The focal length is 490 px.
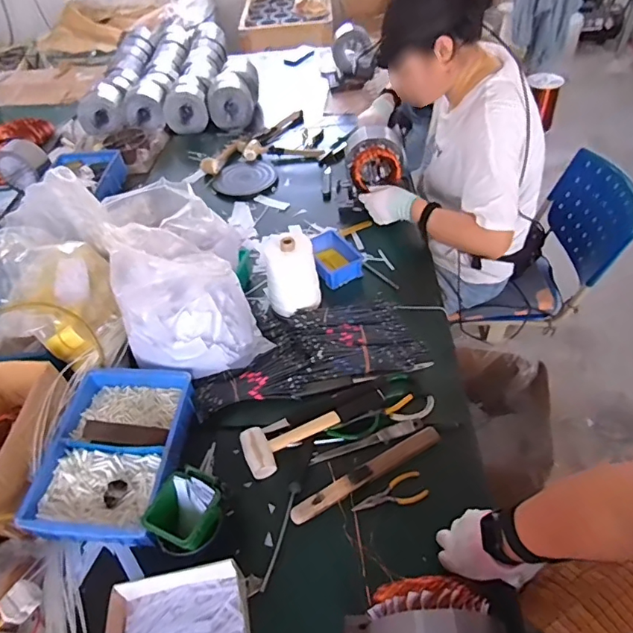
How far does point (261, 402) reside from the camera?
918 millimetres

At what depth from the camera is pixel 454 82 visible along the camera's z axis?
116.1 cm

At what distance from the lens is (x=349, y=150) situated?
128.4cm

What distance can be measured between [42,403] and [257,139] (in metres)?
1.142

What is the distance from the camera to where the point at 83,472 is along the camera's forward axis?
0.779 meters

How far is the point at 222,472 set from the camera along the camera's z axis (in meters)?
0.833

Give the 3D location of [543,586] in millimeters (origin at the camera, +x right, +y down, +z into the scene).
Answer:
(415, 494, 886)

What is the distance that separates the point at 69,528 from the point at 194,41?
2107mm

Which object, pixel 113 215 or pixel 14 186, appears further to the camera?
pixel 14 186

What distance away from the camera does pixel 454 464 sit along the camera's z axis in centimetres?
81.3

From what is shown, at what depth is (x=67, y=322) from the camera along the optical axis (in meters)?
0.896

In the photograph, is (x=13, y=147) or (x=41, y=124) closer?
(x=13, y=147)

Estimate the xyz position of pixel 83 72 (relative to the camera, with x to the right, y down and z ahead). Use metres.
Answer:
(-1.068, -1.117, 2.267)

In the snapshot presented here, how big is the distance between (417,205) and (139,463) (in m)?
0.834

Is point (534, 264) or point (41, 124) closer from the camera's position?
point (534, 264)

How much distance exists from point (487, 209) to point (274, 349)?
1.805 feet

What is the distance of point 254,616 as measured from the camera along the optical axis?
676 mm

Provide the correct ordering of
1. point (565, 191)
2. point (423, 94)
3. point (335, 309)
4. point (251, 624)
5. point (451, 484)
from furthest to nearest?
point (565, 191) > point (423, 94) > point (335, 309) > point (451, 484) > point (251, 624)

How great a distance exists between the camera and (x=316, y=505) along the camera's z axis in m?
0.765

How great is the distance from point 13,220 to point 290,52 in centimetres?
157.6

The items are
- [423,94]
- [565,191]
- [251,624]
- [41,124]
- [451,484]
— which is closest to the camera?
[251,624]

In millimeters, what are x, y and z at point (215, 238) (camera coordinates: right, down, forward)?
(-194, -147, 936)

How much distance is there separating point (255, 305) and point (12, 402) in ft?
1.683
